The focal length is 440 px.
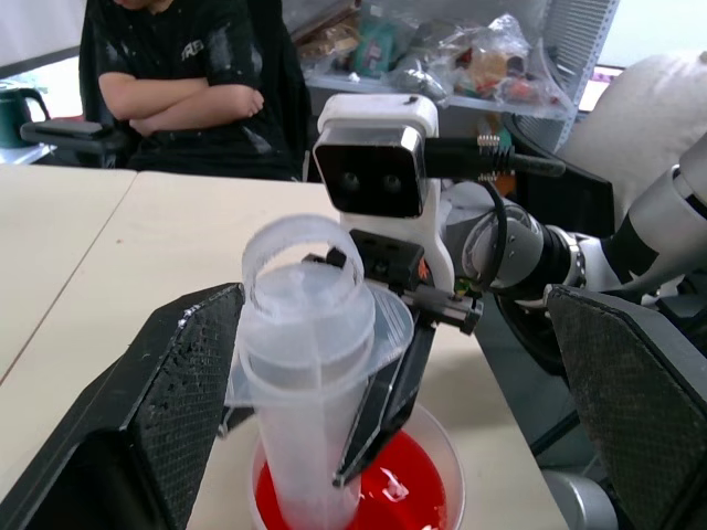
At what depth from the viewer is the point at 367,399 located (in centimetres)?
14.4

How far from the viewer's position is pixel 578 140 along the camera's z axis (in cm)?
93.0

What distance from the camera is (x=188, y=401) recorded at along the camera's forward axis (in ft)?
0.235

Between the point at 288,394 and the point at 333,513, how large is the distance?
9.0cm

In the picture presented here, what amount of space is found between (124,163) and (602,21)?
1394 mm

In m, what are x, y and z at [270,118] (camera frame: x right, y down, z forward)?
(-0.210, -0.389, 1.110)

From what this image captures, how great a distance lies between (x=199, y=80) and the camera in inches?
39.39

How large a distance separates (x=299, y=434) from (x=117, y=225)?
46.5 centimetres

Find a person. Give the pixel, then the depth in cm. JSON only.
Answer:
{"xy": [177, 76], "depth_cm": 100.4}

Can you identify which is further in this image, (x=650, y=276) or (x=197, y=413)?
(x=650, y=276)

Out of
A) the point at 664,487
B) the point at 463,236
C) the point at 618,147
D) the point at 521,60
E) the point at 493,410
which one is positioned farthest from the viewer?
the point at 521,60

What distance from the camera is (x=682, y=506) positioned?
0.204 feet

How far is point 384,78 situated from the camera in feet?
4.677

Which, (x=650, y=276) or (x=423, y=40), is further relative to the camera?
(x=423, y=40)

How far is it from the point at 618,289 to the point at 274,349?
311 millimetres

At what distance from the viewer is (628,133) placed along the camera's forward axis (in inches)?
32.82

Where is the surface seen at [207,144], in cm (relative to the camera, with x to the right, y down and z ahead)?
(-34.8, -30.3, 103.8)

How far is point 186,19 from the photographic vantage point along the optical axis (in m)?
0.953
